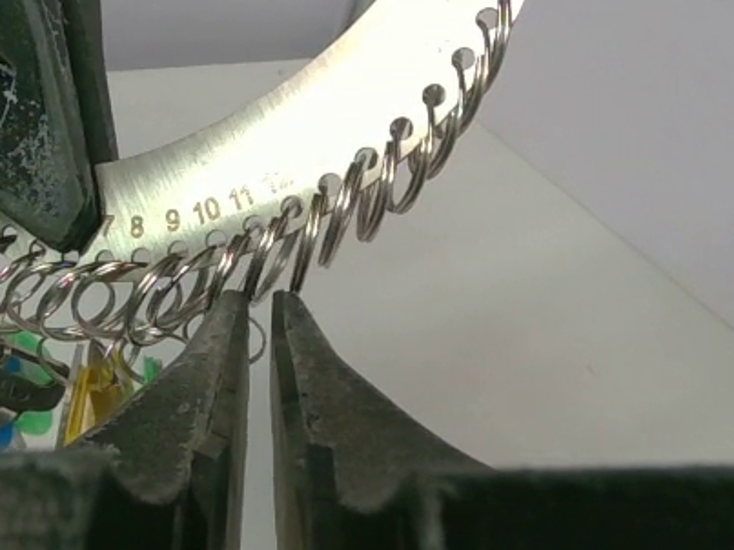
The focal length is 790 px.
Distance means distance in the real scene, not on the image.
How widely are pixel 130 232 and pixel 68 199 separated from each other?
0.014 metres

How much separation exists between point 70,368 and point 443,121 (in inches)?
3.90

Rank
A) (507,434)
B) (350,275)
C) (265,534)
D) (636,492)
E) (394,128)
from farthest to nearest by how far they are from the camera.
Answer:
1. (350,275)
2. (507,434)
3. (265,534)
4. (394,128)
5. (636,492)

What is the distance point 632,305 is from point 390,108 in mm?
578

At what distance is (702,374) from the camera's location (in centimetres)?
64.2

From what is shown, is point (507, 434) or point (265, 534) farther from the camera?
point (507, 434)

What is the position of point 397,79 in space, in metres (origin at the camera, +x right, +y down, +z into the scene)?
(0.005, -0.036, 0.145)

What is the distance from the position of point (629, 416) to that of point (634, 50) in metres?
0.322

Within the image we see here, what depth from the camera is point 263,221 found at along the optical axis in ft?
0.488

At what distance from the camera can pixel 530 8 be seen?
0.764 m

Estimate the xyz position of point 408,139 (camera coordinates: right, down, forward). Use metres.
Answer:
(0.007, -0.025, 0.144)

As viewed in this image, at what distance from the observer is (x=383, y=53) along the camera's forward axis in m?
0.146

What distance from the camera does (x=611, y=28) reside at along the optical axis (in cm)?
71.3

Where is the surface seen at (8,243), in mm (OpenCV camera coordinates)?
(-78, -7, 162)

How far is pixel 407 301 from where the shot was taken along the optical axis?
0.591m

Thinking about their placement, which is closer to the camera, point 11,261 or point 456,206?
point 11,261

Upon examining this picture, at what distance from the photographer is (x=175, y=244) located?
15.3 cm

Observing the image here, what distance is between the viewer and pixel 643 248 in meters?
0.739

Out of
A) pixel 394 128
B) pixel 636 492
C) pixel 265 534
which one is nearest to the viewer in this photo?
pixel 636 492

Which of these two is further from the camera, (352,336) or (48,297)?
(352,336)

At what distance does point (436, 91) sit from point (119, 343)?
0.271ft

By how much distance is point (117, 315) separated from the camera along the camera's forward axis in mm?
160

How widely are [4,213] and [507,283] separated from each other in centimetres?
52.6
